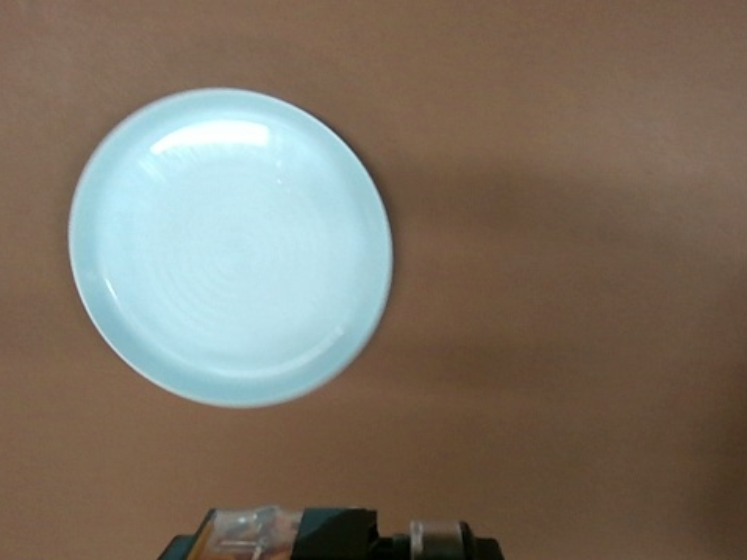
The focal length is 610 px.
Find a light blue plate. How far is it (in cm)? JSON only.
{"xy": [230, 236], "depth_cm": 36.2}
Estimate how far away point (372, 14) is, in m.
0.334
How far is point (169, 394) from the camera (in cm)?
39.7
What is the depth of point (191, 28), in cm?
32.9
